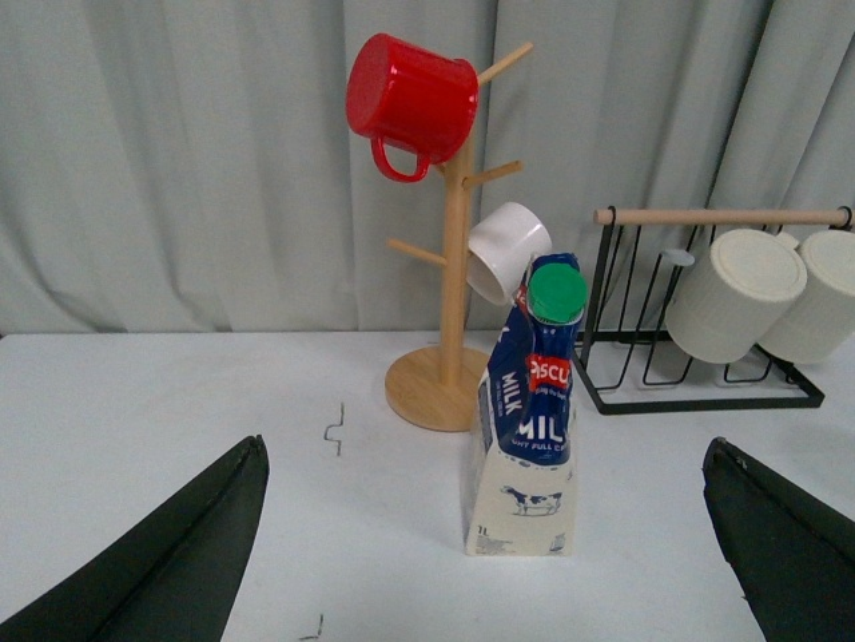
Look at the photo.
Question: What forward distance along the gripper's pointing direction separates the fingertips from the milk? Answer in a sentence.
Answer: Along the gripper's pointing direction, the milk lies ahead of the fingertips by 14.9 cm.

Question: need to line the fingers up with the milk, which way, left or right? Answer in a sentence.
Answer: The lateral correction needed for the milk is to the right.

